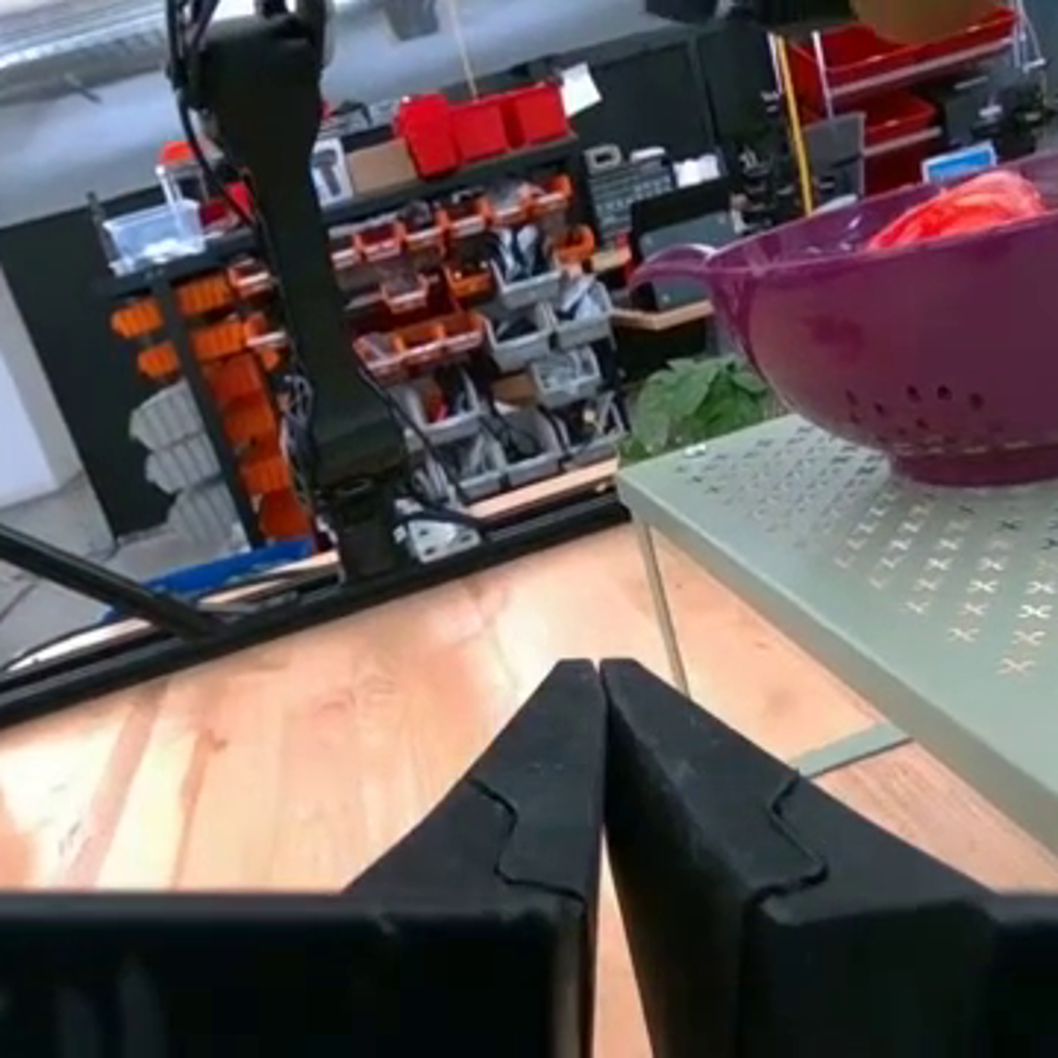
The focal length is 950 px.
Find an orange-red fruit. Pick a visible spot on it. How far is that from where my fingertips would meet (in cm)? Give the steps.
Where the fingertips would meet: pixel (589, 696), depth ≈ 10.9 cm
Orange-red fruit: pixel (962, 207), depth ≈ 23.2 cm
Ahead = object depth - fingertip depth = 23.2 - 10.9 = 12.3 cm
Right of the fingertips ≈ 10.4 cm
Down from the fingertips ≈ -9.9 cm
Total distance = sqrt(ahead^2 + right^2 + down^2) = sqrt(12.3^2 + 10.4^2 + (-9.9)^2) = 18.9 cm
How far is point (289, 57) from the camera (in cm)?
57.1
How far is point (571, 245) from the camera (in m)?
2.335
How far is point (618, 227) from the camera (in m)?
2.616
